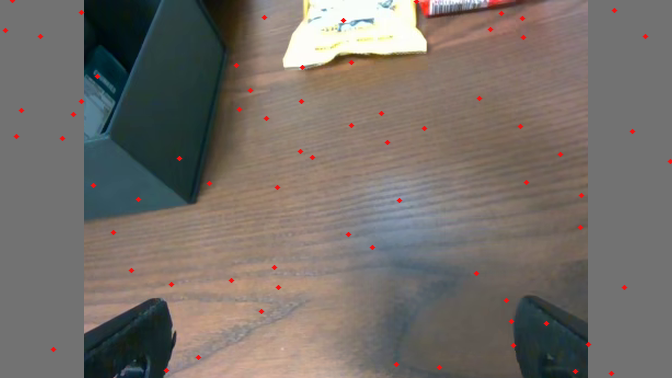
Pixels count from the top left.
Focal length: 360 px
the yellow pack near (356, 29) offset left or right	Right by 1.3 centimetres
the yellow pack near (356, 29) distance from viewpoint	27.3 centimetres
